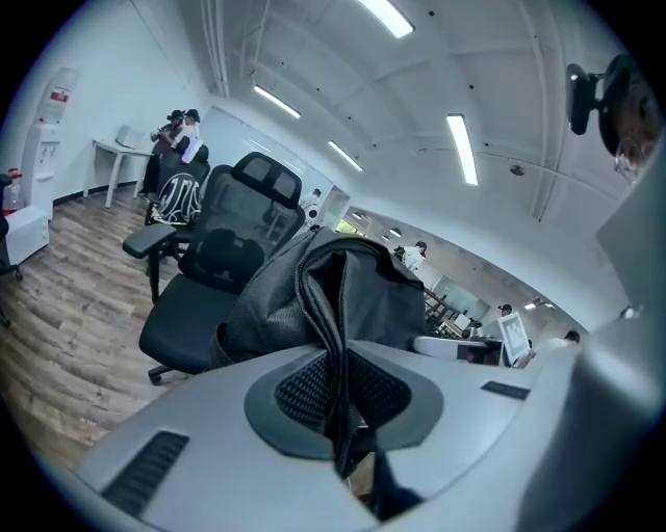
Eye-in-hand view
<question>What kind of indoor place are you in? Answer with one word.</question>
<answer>Office</answer>
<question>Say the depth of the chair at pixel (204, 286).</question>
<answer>2 feet</answer>
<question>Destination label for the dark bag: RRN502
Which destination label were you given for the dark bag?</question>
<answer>The destination label for the dark bag is RRN502.</answer>
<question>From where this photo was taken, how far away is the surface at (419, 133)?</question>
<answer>8 feet</answer>
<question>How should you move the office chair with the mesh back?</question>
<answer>Roll it gently on its casters.</answer>
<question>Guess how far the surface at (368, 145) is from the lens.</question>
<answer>13 feet</answer>
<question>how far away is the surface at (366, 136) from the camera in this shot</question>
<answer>12 feet</answer>
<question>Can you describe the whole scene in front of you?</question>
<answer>A dark fabric item, which looks like a bag, is right in front of the gripper, with a black mesh-backed chair behind it. The room has white walls, a wood-look floor and long ceiling lights. Several people are in the background, and a water dispenser stands by the wall on the left.</answer>
